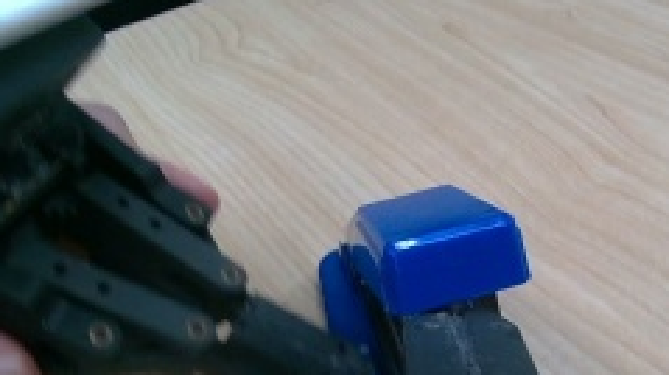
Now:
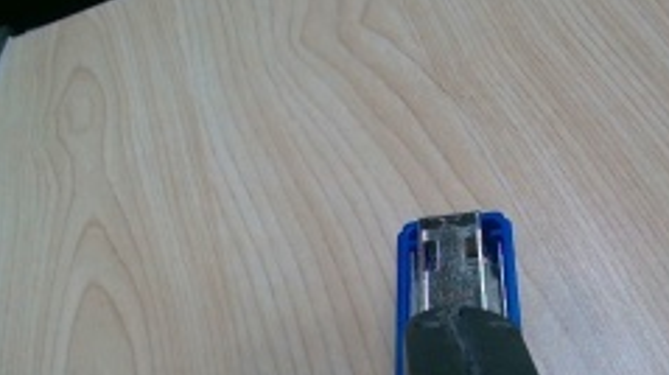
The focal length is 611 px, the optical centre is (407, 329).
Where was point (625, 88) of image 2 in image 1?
[405, 57]
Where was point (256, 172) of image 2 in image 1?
[189, 118]
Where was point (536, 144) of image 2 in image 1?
[361, 84]
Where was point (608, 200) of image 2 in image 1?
[405, 99]
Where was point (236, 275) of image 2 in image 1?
[191, 162]
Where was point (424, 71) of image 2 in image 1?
[287, 63]
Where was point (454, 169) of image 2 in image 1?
[317, 100]
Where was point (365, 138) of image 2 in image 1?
[258, 95]
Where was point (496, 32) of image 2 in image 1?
[327, 42]
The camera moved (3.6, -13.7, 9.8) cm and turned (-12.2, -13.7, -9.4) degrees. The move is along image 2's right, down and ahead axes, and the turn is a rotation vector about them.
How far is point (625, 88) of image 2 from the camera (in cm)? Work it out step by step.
Match in image 1: (405, 57)
Lens distortion: small
With the camera's turn undone = (405, 57) rotated by (12.2, 13.7, 9.4) degrees = (629, -117)
Disparity in y = -117 − 88 = -205 px
Pixels from centre = -117 − 329 = -446 px
Depth = (focal length × move down − pixels from centre × move ahead) / disparity = (611 × (-13.7) − (-446) × 9.8) / (-205) = (-8370.7 − (-4370.8)) / (-205) = -3999.9 / (-205) = 19.5 cm
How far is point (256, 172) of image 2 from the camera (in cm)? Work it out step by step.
Match in image 1: (189, 118)
Lens distortion: small
With the camera's turn undone = (189, 118) rotated by (12.2, 13.7, 9.4) degrees = (379, -50)
Disparity in y = -50 − 172 = -222 px
Pixels from centre = -50 − 329 = -379 px
Depth = (focal length × move down − pixels from centre × move ahead) / disparity = (611 × (-13.7) − (-379) × 9.8) / (-222) = (-8370.7 − (-3714.2)) / (-222) = -4656.5 / (-222) = 21.0 cm
